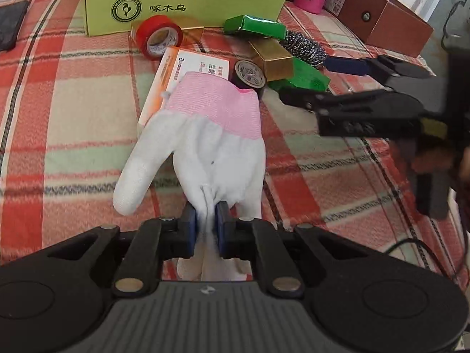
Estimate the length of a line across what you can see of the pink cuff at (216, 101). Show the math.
Actual size ~ 7.0 cm
Endpoints: (176, 86), (260, 118)
Size in pixels = sqrt((260 - 176)**2 + (118 - 86)**2) = 90 px
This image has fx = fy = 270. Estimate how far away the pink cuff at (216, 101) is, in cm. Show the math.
Distance = focal length * actual size / size in pixels = 270 * 7.0 / 90 = 21.0 cm
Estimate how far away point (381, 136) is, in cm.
16.5
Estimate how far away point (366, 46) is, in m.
0.451
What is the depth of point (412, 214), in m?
0.215
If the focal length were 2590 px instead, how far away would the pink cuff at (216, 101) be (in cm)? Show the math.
Distance = focal length * actual size / size in pixels = 2590 * 7.0 / 90 = 201.4 cm
